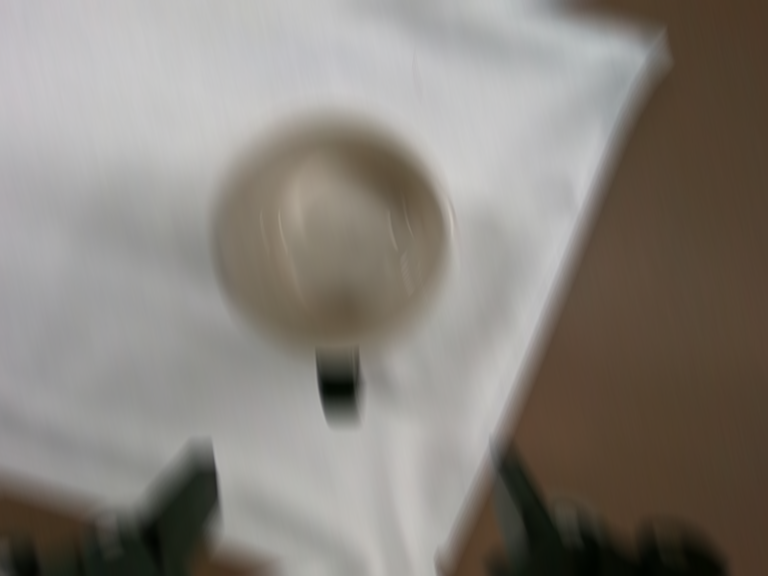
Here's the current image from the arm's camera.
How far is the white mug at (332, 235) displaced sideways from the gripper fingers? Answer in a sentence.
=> My estimate is 1.8 cm to the left.
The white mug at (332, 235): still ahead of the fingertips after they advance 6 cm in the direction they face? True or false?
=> true
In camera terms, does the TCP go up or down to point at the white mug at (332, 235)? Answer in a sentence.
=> Go up to aim at the white mug at (332, 235).
